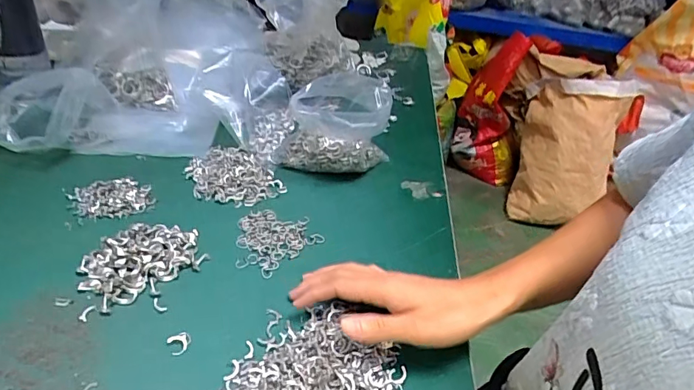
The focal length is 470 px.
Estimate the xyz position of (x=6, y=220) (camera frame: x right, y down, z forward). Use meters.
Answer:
(-0.322, 0.024, 0.442)

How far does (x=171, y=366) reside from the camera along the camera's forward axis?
1.101ft

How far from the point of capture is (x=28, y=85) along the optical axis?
20.15 inches

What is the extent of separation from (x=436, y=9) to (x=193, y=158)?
51.00 inches

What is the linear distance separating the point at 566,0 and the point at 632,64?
14.02 inches

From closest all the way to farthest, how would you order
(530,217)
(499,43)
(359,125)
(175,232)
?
1. (175,232)
2. (359,125)
3. (530,217)
4. (499,43)

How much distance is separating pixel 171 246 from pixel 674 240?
36.9 cm

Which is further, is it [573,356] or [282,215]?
[282,215]

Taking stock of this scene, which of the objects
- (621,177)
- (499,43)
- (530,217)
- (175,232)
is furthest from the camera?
(499,43)

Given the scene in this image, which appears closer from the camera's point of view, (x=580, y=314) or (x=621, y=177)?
(x=580, y=314)

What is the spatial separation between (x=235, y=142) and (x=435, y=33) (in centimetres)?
123.6

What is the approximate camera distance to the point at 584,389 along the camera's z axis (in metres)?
0.219

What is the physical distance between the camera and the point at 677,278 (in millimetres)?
193

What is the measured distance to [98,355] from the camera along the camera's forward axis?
335mm

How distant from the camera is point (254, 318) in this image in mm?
376

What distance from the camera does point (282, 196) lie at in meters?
0.505

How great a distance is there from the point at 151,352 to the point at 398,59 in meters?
0.666

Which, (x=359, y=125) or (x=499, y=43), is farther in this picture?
(x=499, y=43)

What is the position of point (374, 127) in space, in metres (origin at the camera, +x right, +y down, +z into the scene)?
(0.029, -0.071, 0.493)

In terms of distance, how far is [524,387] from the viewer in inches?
11.55

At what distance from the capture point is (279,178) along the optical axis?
0.524 meters

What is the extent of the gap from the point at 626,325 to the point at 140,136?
538mm

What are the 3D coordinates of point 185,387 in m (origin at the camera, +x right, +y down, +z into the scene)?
(-0.110, 0.132, 0.320)
